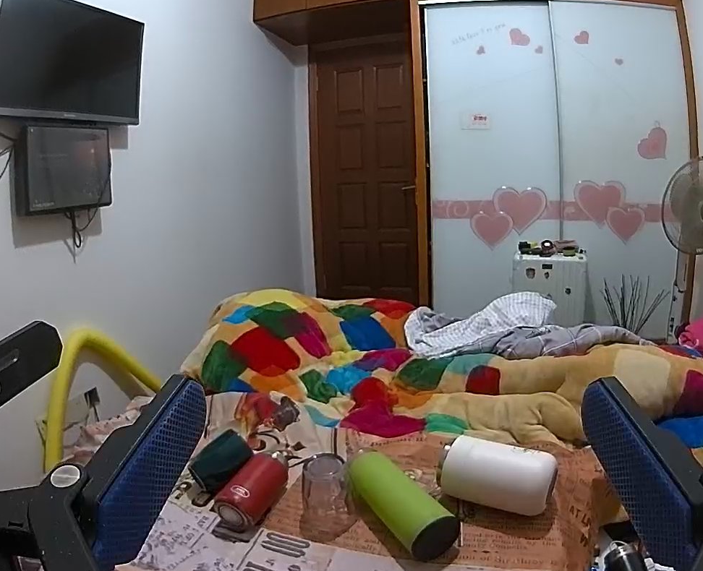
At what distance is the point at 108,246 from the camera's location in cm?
156.9

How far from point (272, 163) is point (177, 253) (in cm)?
109.7

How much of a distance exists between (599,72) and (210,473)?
2413 mm

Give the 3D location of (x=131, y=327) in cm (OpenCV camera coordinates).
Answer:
(-91.7, 18.3, 170.6)

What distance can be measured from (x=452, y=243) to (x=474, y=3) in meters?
1.365

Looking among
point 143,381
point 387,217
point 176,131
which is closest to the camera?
point 143,381

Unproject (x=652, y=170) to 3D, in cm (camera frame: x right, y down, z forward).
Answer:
(157.0, -58.8, 190.0)

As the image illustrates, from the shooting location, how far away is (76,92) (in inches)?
48.54

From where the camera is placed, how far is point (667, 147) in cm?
184.1

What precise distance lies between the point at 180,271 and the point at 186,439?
2.063 metres

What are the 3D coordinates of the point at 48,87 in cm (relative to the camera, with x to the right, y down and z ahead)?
(-101.2, -61.7, 111.1)

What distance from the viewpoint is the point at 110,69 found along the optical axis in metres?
1.362

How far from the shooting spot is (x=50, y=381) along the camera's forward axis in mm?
1276

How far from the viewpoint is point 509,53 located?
6.670ft

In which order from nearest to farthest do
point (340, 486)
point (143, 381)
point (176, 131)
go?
point (340, 486), point (143, 381), point (176, 131)

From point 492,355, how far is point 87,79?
1.581 metres

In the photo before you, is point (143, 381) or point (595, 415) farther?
point (143, 381)

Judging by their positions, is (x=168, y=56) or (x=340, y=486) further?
(x=168, y=56)

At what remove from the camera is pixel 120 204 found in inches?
63.42

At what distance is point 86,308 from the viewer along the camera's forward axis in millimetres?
1459

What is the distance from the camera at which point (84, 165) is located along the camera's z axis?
1.333 metres

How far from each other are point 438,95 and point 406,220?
1.003 m

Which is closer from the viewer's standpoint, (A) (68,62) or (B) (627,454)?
(B) (627,454)
